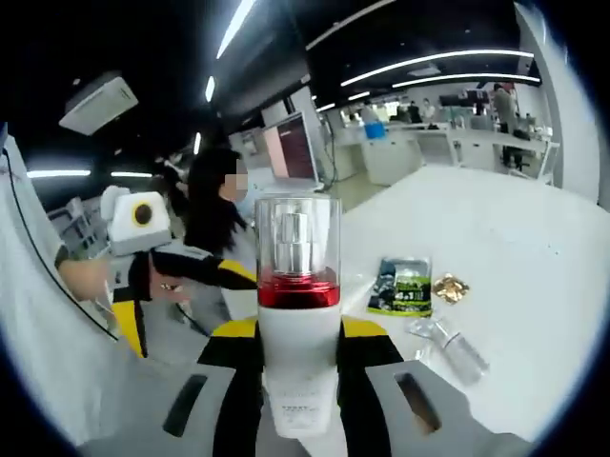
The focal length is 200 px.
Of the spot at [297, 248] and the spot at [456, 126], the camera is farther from the spot at [456, 126].
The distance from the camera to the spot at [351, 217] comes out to 0.68 m.
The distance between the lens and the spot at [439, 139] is 1.41 m.
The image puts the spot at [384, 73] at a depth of 3.69 m.
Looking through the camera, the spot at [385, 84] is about 3.97 m away.
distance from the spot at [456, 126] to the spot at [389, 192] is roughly 4.99 m
